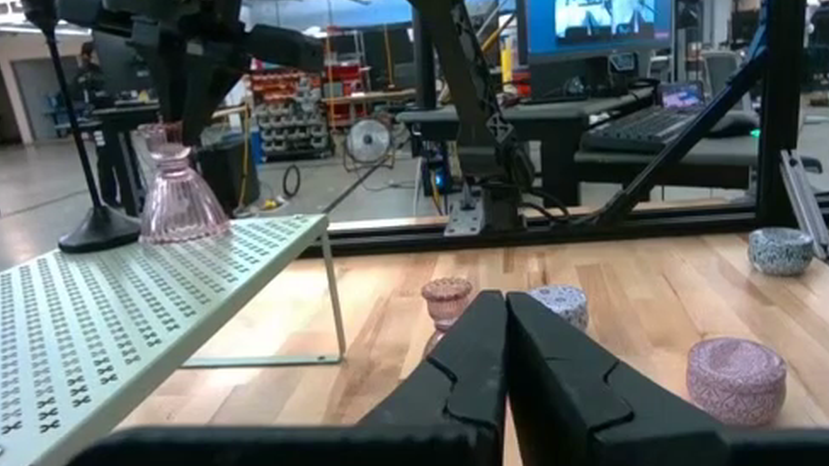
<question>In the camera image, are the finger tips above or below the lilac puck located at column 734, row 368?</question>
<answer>Above.</answer>
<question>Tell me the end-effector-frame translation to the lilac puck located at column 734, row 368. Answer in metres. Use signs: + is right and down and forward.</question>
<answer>(0.182, 0.171, 0.224)</answer>
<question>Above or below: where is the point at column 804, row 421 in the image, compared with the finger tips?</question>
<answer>Below.</answer>
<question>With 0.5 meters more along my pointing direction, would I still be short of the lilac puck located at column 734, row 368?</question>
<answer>No.</answer>
